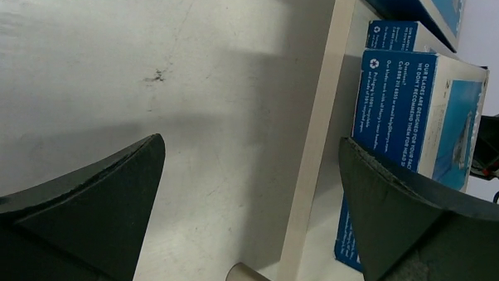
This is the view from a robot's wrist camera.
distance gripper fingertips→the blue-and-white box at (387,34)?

5.6 inches, roughly.

